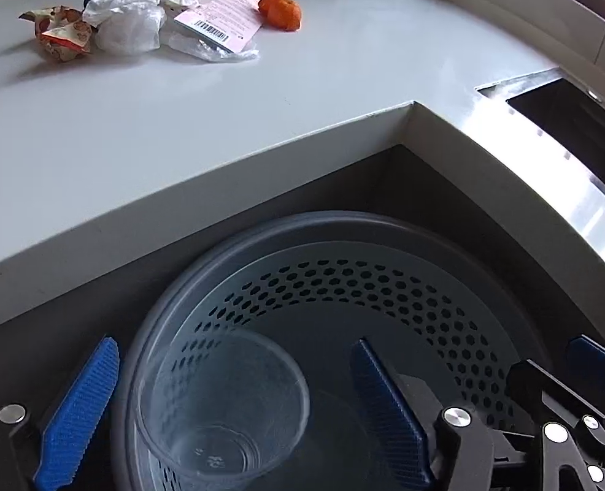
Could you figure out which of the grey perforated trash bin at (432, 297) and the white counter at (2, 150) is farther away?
The grey perforated trash bin.
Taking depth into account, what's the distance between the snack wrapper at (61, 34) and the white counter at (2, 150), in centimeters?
About 11.3 centimeters.
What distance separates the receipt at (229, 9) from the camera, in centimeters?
About 27.1 centimeters.
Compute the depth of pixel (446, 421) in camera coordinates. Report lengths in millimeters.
About 71 millimeters.
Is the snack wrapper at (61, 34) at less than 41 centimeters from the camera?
Yes.
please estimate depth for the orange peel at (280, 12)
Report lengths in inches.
About 11.2 inches.
